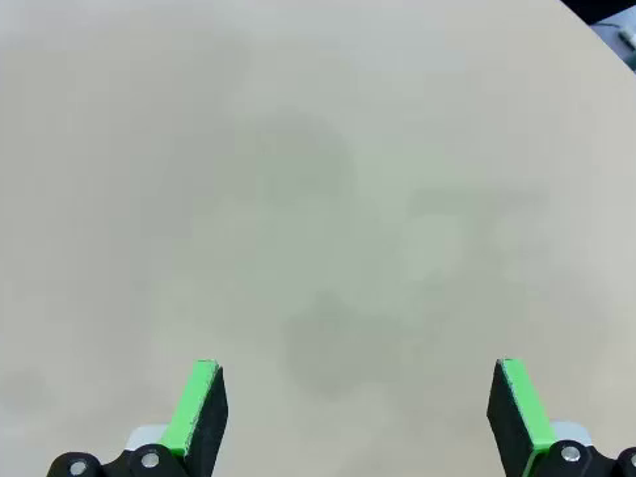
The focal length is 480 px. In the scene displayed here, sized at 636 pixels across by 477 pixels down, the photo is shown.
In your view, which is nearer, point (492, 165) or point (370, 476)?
point (370, 476)

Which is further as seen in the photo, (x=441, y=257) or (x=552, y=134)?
(x=552, y=134)

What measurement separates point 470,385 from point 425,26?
235 millimetres

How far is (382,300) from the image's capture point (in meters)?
0.27

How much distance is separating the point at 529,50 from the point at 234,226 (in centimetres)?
24.3

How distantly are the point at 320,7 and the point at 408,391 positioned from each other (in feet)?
0.81

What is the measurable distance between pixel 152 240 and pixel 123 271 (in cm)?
2.4

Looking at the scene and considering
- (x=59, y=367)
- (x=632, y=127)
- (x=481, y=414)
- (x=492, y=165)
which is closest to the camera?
(x=59, y=367)

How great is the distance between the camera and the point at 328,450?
0.25 meters

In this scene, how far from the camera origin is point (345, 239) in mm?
269

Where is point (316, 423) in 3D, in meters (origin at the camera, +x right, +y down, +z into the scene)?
(-0.001, 0.103, 0.252)

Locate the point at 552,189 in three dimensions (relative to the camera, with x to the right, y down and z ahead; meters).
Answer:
(0.157, -0.034, 0.291)

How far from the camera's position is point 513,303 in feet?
0.91

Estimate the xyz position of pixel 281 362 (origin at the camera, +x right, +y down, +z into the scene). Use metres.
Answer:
(-0.020, 0.068, 0.255)

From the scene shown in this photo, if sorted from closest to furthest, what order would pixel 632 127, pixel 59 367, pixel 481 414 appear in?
pixel 59 367 → pixel 481 414 → pixel 632 127

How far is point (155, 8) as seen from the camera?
275 mm

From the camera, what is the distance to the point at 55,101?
0.850 ft

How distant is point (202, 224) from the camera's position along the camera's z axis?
0.26 meters

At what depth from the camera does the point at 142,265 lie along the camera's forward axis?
253 mm

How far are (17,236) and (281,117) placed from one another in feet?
0.57

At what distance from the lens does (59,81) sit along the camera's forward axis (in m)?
0.26

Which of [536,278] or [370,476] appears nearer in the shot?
[370,476]

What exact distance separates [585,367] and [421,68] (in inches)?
8.95
